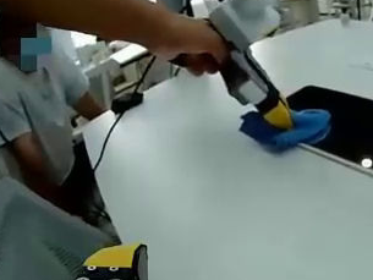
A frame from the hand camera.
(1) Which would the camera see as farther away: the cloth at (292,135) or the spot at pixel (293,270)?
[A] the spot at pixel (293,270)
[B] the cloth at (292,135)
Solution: [B] the cloth at (292,135)
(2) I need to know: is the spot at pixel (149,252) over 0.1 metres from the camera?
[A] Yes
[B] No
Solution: [A] Yes
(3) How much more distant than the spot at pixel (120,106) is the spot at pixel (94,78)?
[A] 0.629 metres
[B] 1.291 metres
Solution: [B] 1.291 metres
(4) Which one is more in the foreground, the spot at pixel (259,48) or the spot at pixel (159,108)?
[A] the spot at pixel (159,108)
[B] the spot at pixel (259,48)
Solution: [A] the spot at pixel (159,108)
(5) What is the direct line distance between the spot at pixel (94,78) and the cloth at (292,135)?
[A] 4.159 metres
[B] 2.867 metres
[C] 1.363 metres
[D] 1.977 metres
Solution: [D] 1.977 metres
